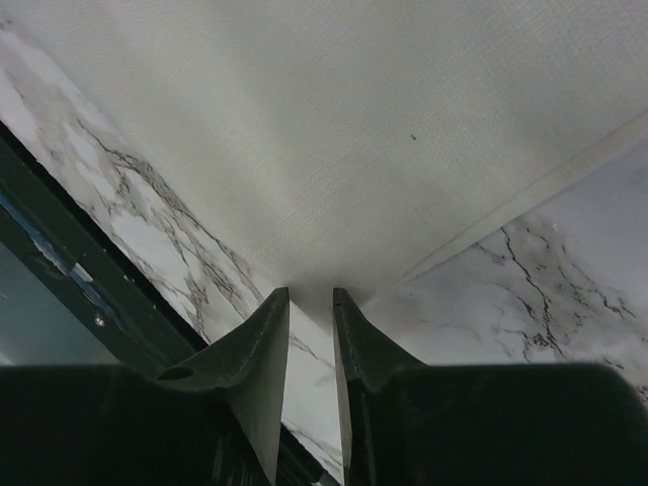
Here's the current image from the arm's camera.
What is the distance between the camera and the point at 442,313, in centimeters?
approx. 14.5 cm
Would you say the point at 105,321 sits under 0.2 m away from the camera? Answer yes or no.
no
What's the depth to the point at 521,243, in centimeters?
approx. 11.5 cm
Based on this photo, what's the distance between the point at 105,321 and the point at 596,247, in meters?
approx. 0.321 m
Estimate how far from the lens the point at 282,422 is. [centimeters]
approx. 26.5 cm
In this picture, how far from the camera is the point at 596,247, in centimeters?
approx. 10.6 cm
